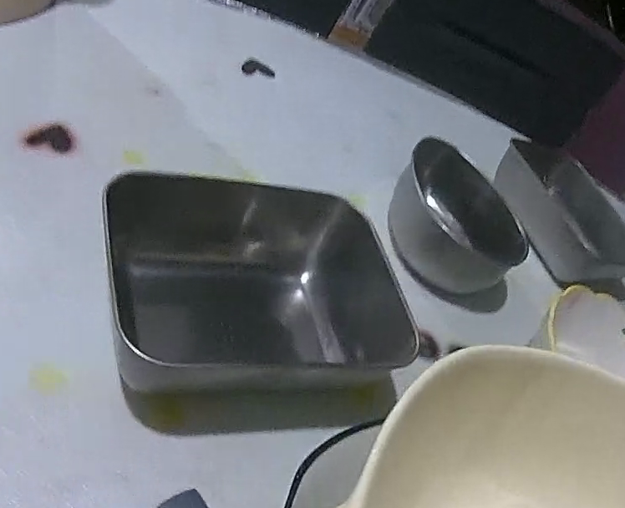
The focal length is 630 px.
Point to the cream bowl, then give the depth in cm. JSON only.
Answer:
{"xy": [541, 490], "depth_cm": 19.4}

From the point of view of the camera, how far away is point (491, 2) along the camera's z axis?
0.861m

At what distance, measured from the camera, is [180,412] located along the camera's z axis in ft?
0.820

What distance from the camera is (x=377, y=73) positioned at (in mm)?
574

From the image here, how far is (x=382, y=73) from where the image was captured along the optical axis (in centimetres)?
57.9

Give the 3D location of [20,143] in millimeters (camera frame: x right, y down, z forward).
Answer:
(-160, -71, 321)

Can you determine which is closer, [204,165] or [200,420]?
[200,420]

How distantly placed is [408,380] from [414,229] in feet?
0.310

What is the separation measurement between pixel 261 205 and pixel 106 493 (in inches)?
6.02

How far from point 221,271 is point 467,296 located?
16.8 centimetres

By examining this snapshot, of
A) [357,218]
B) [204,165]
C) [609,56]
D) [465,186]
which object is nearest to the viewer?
[357,218]

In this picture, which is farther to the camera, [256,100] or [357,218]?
[256,100]

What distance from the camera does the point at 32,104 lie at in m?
0.348

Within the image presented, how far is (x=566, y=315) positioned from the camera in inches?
15.07

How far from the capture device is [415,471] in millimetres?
171

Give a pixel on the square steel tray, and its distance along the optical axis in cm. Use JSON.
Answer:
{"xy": [240, 277], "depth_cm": 31.6}

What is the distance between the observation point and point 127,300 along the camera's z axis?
10.80 inches

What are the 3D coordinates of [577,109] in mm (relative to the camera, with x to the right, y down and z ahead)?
(435, -266, 975)

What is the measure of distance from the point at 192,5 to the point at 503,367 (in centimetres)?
46.0
